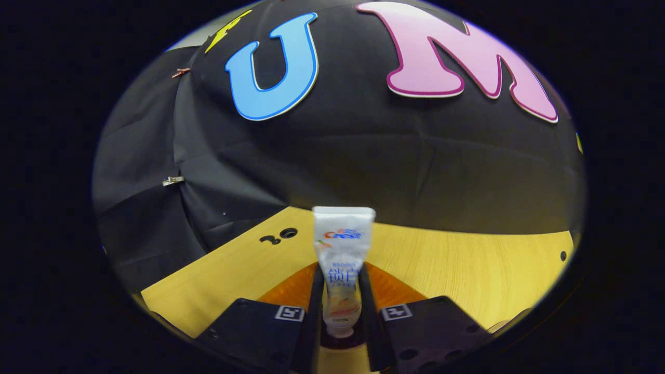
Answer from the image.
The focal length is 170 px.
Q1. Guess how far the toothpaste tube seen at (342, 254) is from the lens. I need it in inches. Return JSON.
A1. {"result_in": 4.9}

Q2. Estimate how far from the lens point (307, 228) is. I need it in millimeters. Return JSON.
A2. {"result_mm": 442}

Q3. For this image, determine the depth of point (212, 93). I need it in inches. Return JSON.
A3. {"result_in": 13.5}

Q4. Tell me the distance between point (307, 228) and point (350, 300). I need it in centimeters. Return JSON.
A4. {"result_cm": 34.9}

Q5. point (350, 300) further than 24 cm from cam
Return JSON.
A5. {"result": false}

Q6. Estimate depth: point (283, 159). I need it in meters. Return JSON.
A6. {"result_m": 0.422}

